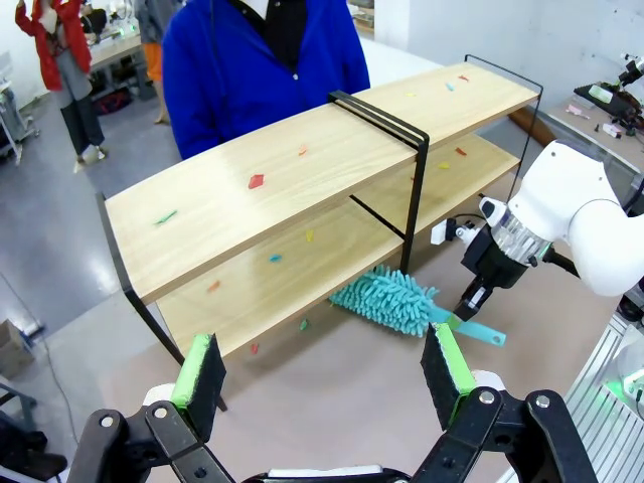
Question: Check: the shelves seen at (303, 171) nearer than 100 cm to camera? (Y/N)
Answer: Y

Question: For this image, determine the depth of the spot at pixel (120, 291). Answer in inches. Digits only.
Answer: 63.8

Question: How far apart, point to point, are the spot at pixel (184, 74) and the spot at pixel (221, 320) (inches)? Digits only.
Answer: 19.7

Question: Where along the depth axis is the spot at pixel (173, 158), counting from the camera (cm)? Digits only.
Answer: 240.2

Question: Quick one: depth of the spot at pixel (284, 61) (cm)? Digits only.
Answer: 70.5

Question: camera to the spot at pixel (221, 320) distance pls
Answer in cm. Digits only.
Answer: 52.0

